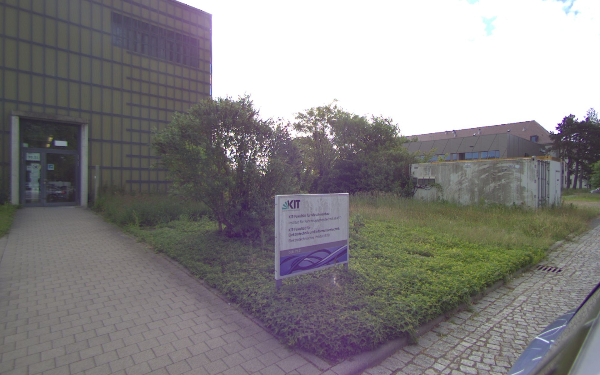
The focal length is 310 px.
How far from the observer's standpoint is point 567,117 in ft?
243

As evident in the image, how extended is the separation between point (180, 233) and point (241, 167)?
7.93ft

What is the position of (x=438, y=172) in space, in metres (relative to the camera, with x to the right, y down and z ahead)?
(7.75, -0.61, 16.84)

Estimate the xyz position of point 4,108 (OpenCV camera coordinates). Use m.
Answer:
(-11.17, -2.79, 11.88)

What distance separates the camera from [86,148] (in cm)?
1330

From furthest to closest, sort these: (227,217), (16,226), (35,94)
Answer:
(35,94) → (16,226) → (227,217)

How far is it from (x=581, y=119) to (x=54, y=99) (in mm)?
97154

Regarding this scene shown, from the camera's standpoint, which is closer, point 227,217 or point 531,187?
point 227,217

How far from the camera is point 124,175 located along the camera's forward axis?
573 inches

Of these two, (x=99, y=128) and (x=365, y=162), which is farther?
(x=365, y=162)

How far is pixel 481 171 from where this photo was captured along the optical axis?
49.8 ft

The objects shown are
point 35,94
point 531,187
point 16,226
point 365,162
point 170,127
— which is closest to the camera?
point 170,127

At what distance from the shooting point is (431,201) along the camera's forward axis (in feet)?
49.0

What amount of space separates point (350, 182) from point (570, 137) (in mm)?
81686

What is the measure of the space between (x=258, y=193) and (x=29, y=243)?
4.61 m

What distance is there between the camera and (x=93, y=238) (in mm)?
6719

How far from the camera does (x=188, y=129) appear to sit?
576 cm

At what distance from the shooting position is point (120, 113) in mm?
14406

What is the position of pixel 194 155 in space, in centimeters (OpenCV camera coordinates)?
(-202, -55, 620)

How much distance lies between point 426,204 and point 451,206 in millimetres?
1152

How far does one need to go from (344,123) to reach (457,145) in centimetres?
4618

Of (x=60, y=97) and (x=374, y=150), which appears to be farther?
(x=374, y=150)

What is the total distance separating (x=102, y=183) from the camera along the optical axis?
13738mm
